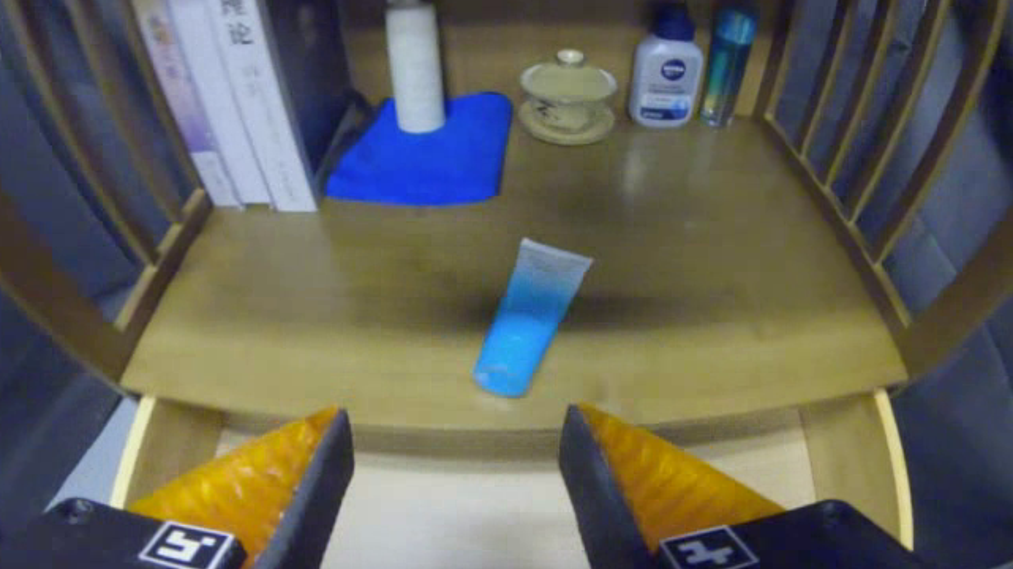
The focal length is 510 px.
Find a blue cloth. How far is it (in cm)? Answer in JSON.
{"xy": [438, 166], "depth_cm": 39.9}
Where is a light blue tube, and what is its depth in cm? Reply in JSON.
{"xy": [552, 269], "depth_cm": 30.4}
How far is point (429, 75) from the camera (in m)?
0.424
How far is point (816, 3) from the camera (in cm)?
32.8
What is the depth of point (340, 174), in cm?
39.3
